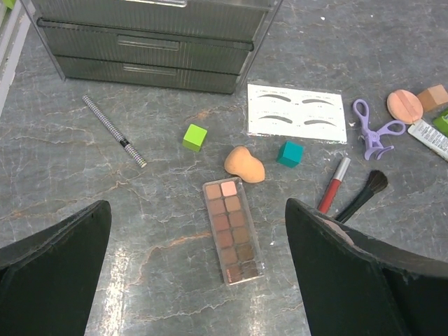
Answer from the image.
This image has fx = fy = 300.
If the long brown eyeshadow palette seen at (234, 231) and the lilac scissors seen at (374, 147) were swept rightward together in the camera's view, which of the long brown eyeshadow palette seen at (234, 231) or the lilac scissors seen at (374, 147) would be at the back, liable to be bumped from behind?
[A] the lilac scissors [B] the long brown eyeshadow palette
B
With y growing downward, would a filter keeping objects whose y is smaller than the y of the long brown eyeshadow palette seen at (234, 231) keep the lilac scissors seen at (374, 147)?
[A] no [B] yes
B
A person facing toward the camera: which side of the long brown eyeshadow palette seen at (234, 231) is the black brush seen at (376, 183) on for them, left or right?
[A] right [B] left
B
